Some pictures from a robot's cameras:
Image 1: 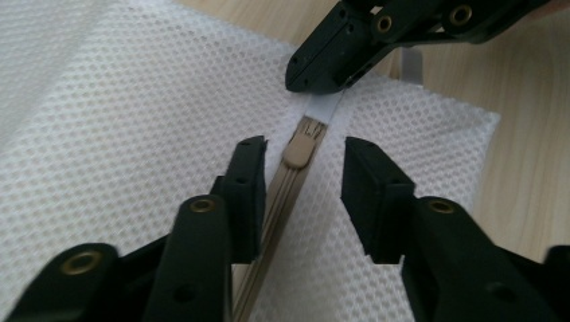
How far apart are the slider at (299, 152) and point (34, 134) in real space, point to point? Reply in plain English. Straight-line distance, the slider at (299, 152) to point (34, 134): 0.112 meters.
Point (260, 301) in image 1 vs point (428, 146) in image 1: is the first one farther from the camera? No.
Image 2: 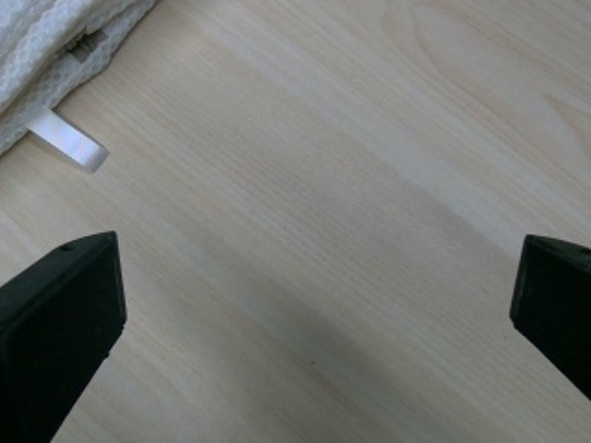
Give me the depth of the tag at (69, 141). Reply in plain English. The tag at (69, 141) appears at a camera distance of 0.155 meters.
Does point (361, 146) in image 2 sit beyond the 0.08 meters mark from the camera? Yes.
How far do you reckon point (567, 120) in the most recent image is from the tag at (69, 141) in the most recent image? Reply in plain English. In the real scene, point (567, 120) in the most recent image and the tag at (69, 141) in the most recent image are separated by 0.208 meters, point to point.
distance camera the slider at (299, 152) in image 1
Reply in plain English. The range from the camera to the slider at (299, 152) in image 1 is 0.131 meters.
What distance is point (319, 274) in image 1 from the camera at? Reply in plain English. Point (319, 274) in image 1 is at a depth of 0.120 meters.
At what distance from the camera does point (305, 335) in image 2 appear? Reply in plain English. From the look of it, point (305, 335) in image 2 is 0.149 meters from the camera.
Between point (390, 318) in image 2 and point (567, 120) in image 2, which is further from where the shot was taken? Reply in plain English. Between point (567, 120) in image 2 and point (390, 318) in image 2, the one lying at greater depth is point (567, 120) in image 2.
